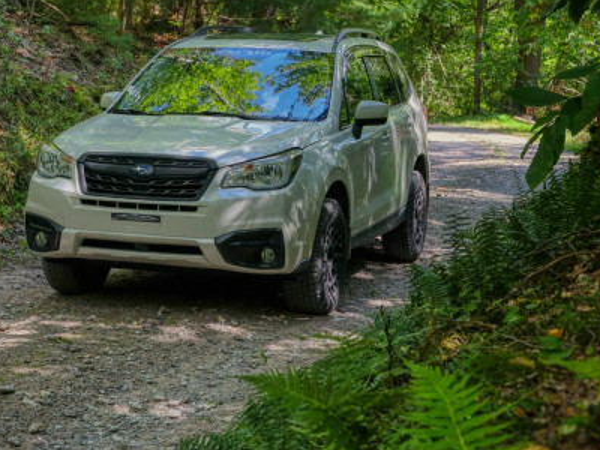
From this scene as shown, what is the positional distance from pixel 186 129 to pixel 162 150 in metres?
0.45

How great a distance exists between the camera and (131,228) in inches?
265

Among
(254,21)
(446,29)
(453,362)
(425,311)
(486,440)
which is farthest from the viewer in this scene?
(446,29)

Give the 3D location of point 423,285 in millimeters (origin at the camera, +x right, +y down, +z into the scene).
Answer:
(675, 327, 4898)

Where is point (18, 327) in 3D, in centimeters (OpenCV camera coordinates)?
(-215, 78, 670)

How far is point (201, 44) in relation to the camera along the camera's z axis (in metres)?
8.35

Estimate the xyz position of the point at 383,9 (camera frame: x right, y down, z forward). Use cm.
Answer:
(208, -539, 2173)

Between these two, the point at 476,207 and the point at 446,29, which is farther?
the point at 446,29

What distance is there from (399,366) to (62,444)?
206cm

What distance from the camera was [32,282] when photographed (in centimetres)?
807

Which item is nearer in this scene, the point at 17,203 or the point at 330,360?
the point at 330,360

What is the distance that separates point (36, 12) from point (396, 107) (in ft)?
28.3

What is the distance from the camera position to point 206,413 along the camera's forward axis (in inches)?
201

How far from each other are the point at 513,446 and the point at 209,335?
4850 millimetres

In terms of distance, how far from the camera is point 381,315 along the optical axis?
3.89 meters

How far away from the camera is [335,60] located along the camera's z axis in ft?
25.7

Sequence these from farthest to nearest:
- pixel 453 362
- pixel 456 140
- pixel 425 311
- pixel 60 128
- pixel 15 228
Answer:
pixel 456 140
pixel 60 128
pixel 15 228
pixel 425 311
pixel 453 362

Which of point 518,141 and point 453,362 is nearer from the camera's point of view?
point 453,362

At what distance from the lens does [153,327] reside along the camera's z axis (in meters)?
6.73

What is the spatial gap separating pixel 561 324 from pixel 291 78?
16.8 feet

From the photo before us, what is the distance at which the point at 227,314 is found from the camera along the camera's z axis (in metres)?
7.15

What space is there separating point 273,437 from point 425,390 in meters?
1.56

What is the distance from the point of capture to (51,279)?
24.4ft
